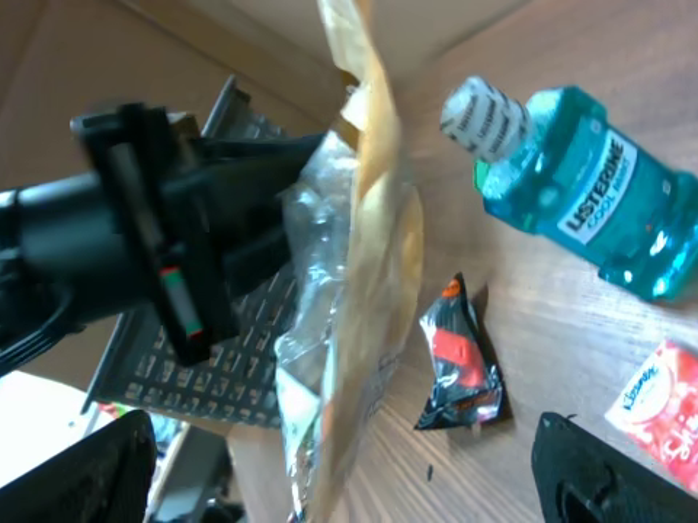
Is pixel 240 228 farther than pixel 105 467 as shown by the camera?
Yes

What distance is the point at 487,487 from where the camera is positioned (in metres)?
0.341

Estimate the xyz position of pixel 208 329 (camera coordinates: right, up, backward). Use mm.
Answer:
(-53, -25, -177)

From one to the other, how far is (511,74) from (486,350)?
13.62 inches

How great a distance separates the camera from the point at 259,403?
58.9cm

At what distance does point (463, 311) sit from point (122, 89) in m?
0.748

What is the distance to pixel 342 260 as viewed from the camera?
150 mm

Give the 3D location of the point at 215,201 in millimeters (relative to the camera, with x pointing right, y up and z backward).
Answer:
(-46, 21, -162)

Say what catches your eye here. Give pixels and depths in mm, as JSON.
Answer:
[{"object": "blue mouthwash bottle", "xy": [598, 189], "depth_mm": 246}, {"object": "red tissue pack", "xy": [684, 414], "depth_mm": 221}, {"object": "bag", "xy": [356, 276], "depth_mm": 135}]

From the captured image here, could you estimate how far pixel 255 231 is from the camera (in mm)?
177

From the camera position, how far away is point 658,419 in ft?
0.755

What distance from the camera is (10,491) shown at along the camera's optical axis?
0.201ft

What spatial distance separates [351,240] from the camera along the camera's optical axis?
0.429 ft

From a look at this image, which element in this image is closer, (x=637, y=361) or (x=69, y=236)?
(x=69, y=236)

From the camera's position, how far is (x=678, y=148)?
12.54 inches

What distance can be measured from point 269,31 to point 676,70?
0.772 meters

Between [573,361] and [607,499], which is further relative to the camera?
[573,361]
